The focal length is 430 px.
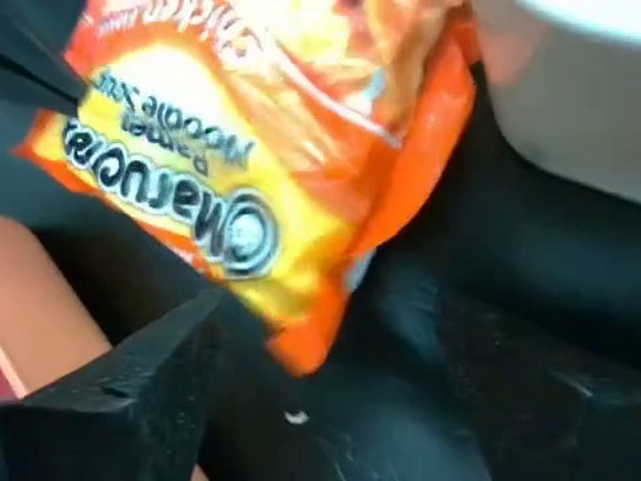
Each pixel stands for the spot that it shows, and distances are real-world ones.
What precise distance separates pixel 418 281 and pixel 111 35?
12.0 cm

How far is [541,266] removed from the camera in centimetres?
11.9

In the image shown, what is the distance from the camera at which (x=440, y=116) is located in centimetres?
11.2

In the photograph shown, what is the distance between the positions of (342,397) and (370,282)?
0.036m

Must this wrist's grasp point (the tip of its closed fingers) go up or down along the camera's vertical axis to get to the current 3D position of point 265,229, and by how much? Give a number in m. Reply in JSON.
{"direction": "up", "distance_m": 0.021}

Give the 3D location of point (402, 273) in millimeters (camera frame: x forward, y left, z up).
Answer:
(131, -24, -10)

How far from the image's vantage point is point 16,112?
19.0cm

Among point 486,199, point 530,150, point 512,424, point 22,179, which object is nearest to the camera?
point 512,424

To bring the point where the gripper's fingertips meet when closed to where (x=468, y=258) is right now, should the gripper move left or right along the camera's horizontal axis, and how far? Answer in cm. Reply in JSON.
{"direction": "right", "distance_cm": 3.6}

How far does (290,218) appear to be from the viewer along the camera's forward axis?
11.1 centimetres

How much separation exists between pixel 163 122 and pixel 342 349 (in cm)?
8.5

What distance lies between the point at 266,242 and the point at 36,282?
0.089 metres

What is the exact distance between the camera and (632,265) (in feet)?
0.370

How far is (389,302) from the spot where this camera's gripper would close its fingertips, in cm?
2.6

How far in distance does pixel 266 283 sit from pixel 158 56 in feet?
0.239

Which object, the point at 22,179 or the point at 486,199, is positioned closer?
the point at 486,199

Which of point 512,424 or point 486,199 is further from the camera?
point 486,199

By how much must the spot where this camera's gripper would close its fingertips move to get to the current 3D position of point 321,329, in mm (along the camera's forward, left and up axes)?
(2, 5, -4)

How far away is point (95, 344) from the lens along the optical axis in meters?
0.144

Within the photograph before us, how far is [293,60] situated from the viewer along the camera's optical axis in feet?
0.366

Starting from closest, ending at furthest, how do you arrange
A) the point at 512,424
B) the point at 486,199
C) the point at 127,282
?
the point at 512,424 < the point at 486,199 < the point at 127,282

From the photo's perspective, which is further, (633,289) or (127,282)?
(127,282)

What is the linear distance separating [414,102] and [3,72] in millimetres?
129

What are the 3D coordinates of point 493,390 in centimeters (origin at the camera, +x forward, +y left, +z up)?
(8.4, -3.3, -2.8)

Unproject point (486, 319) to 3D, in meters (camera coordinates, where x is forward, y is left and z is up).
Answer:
(0.088, -0.033, -0.016)

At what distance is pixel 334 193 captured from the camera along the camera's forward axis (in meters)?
0.110

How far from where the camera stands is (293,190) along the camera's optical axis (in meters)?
0.111
